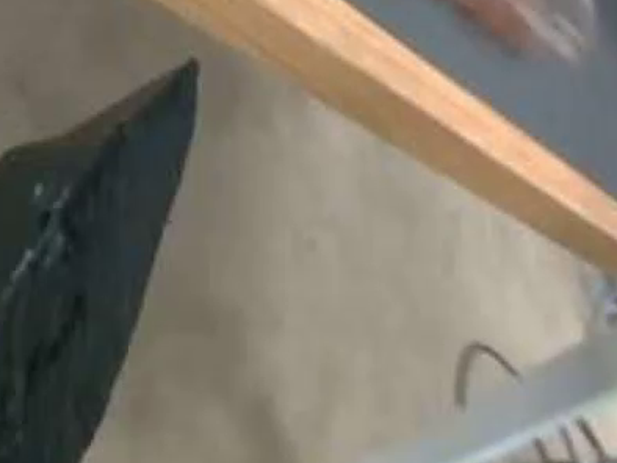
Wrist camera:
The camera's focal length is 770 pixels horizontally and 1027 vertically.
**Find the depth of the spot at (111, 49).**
1.086 meters

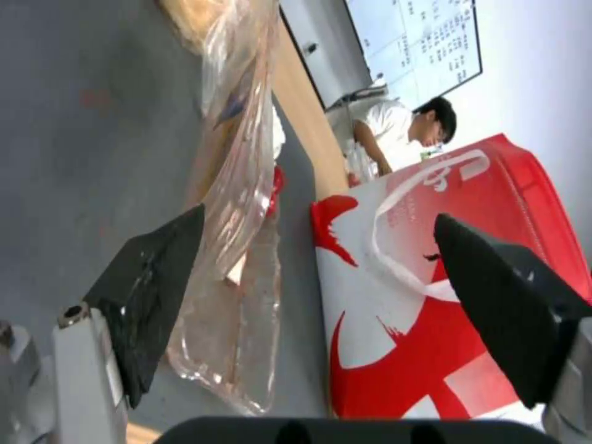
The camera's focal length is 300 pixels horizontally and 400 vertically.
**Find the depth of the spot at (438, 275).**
0.312 meters

